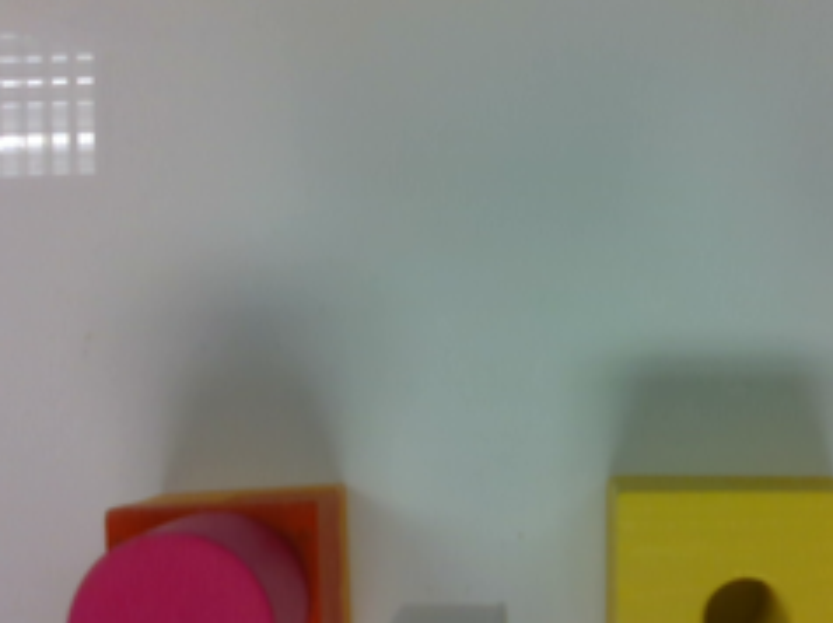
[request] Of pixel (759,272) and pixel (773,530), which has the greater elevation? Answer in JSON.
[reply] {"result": "pixel (773,530)"}
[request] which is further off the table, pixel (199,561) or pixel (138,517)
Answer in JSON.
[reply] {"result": "pixel (199,561)"}
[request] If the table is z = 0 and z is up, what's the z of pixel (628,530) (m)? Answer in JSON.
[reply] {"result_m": 0.029}
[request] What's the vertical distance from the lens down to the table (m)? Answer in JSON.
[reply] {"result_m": 0.234}
